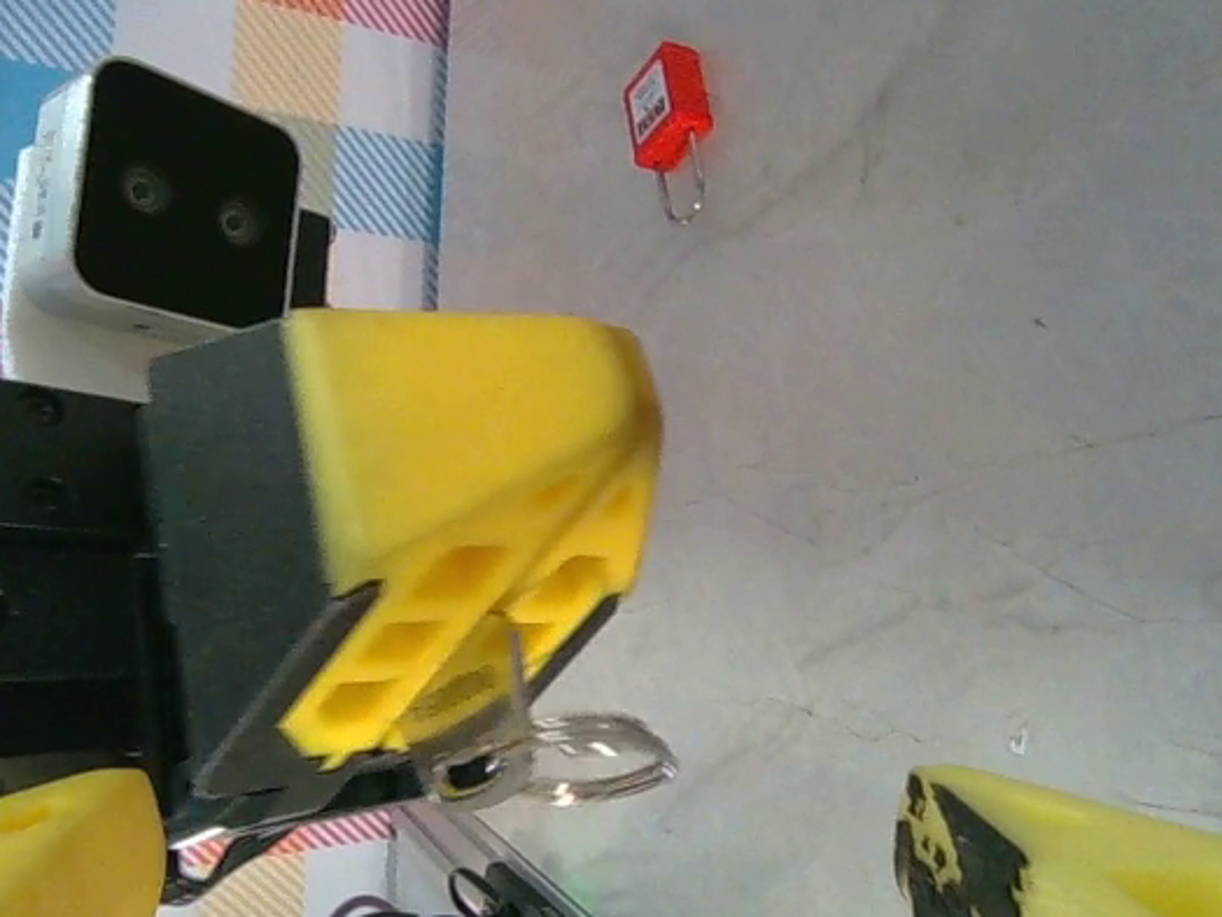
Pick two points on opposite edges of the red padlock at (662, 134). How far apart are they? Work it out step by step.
Actual span: about 4.0 cm
Opposite edges: (633, 141), (713, 124)
Span in the image = sqrt((713 - 633)^2 + (141 - 124)^2) = 82 px
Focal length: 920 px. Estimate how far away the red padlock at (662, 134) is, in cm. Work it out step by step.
Depth = focal length * actual span / span in the image = 920 * 4.0 / 82 = 44.9 cm
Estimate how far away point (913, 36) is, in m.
0.325
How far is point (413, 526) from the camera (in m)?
0.094
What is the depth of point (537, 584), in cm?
11.3
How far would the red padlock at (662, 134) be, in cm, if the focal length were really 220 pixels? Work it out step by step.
Depth = focal length * actual span / span in the image = 220 * 4.0 / 82 = 10.7 cm
